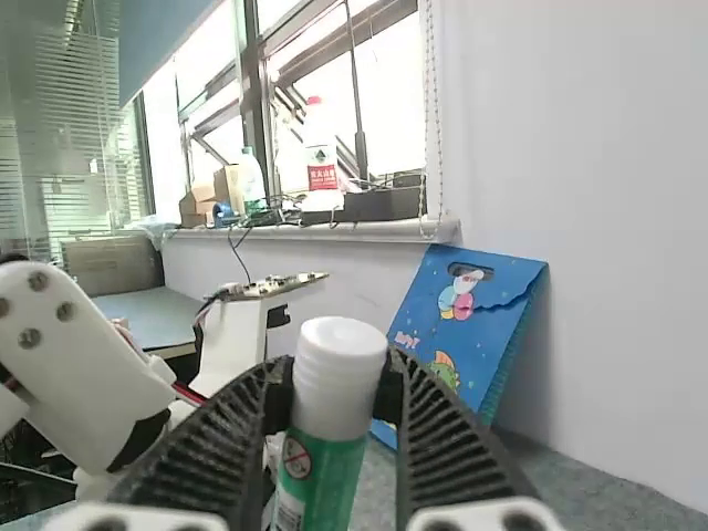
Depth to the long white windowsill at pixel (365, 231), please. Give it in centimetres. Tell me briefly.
Around 80.9 cm.
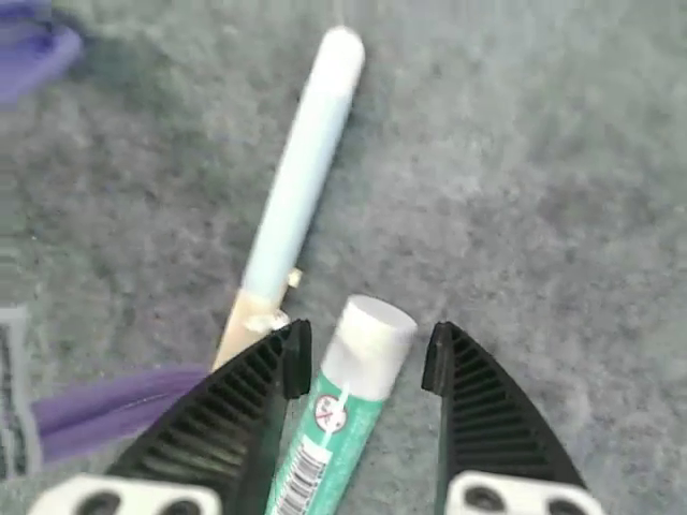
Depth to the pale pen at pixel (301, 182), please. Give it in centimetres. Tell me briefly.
Around 13.4 cm.
